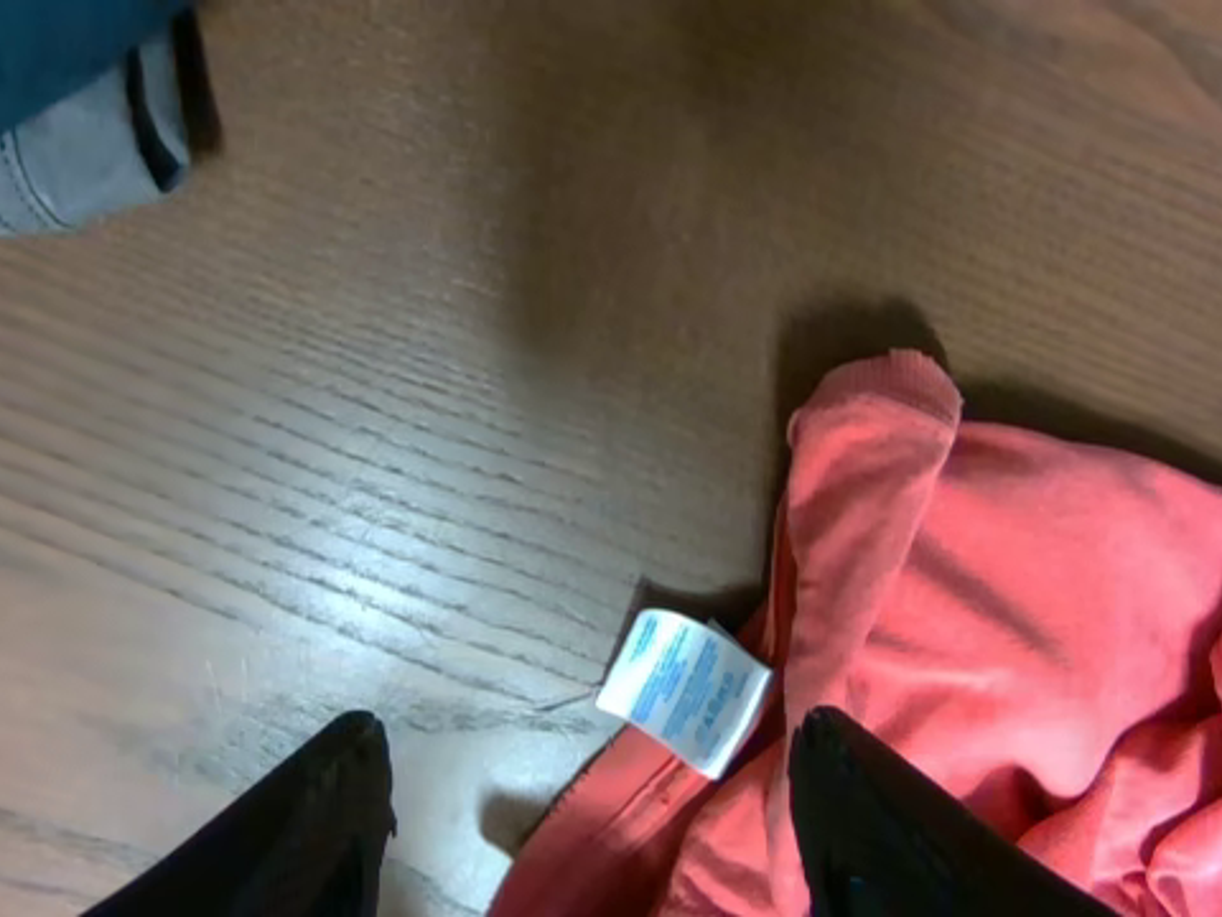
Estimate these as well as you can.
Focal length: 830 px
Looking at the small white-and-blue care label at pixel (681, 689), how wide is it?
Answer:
approximately 0.036 m
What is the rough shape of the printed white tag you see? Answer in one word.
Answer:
Rectangular
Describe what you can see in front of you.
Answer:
A crumpled coral-red garment or cloth lies on a brown wood-grain surface, with a white tag with blue print sticking out from it. Part of a dark blue and grey fabric item shows in the upper left corner. My two dark gripper fingers reach in from the bottom edge.
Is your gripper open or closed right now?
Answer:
It is open.
